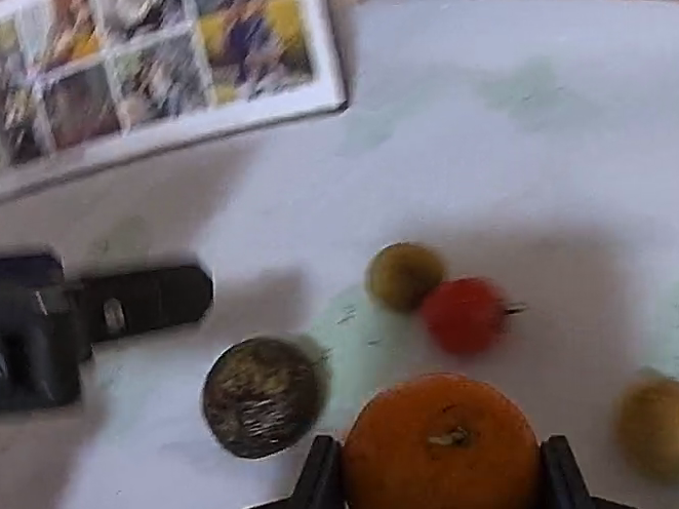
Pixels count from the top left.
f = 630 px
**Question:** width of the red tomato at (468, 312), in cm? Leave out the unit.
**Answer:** 2.6

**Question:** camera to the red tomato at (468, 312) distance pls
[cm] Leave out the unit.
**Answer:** 19.6

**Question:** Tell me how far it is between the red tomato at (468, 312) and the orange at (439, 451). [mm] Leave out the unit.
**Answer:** 95

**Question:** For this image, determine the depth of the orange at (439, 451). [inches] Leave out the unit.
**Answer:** 4.1

